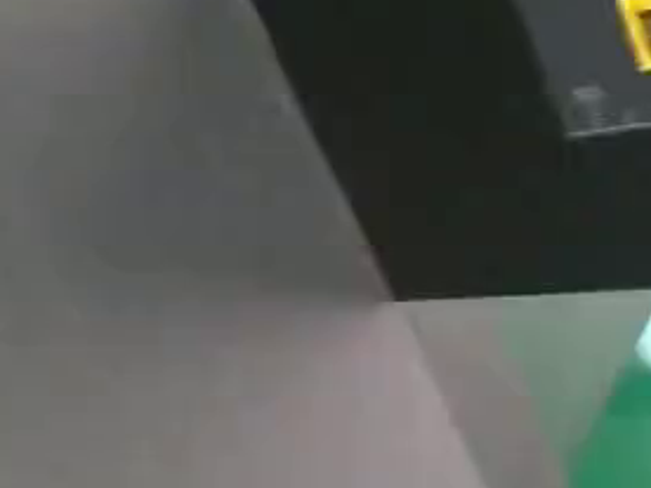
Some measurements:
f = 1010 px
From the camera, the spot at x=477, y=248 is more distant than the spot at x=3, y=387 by 7.4 centimeters.
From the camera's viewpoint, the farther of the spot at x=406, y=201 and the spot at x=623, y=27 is the spot at x=406, y=201.
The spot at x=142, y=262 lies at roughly 30.3 centimeters from the camera.
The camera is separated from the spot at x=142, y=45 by 30.9 centimeters.
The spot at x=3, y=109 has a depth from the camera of 27.3 centimeters.
